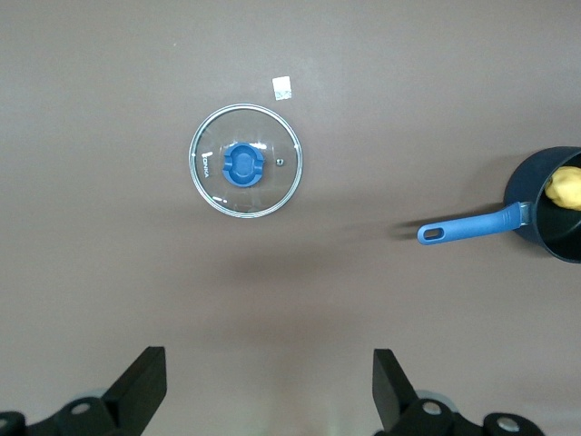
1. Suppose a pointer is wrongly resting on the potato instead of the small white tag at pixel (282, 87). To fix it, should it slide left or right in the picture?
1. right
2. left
2. left
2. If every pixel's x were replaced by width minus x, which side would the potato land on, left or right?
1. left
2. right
1. left
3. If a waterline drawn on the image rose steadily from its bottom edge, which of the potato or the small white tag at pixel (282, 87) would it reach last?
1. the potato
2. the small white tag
2. the small white tag
